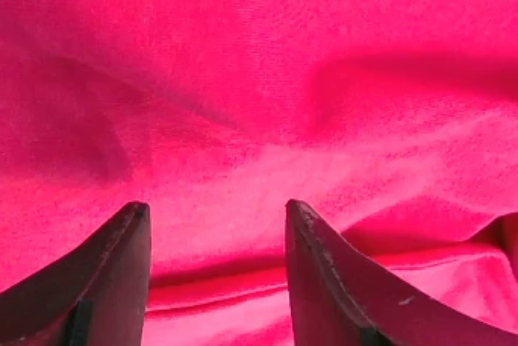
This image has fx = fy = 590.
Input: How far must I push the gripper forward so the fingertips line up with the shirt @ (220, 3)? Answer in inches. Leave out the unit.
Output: 0.8
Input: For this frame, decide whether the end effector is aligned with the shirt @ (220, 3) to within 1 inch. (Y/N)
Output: N
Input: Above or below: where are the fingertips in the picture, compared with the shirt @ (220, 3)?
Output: below
